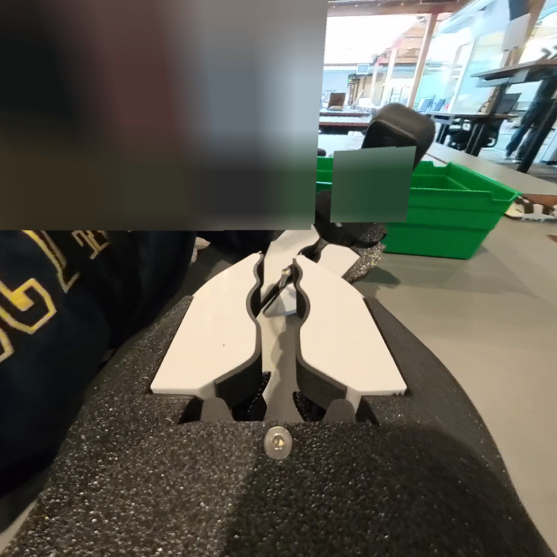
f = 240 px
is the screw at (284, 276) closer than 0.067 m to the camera no
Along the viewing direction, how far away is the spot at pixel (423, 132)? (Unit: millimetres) 156 mm
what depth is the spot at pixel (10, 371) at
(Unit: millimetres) 122 mm
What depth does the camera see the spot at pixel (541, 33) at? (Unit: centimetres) 407.4 cm
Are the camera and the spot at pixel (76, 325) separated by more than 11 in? no
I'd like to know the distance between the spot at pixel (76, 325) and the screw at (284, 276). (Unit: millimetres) 139 mm
